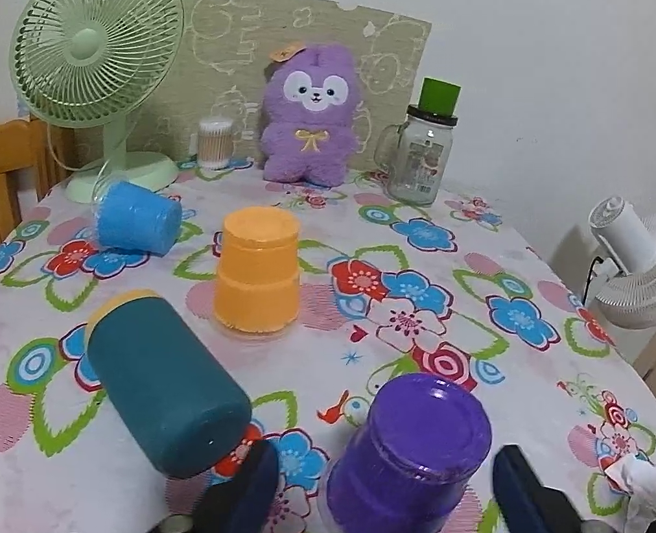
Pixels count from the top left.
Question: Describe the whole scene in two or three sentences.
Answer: A table covered with a colorful floral cloth holds blue, orange and purple cups, along with a dark teal cylindrical object with a yellowish end lying on its side. Toward the back are a light green fan, a small container of thin sticks, a fluffy purple plush toy with a yellow bow, and a glass jar mug with a green object on top. Dark gripper fingers reach in from the bottom on either side of the purple cup, and a white fan is visible off to the right.

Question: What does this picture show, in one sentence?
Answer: It shows a gripper positioned around a purple cup on a flower-patterned tablecloth, with other colorful cups, a plush toy, a glass jar mug and a green fan on the table.

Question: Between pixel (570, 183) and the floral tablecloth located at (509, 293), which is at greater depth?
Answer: pixel (570, 183)

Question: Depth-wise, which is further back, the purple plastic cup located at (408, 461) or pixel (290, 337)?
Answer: pixel (290, 337)

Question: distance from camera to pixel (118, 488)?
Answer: 6.8 inches

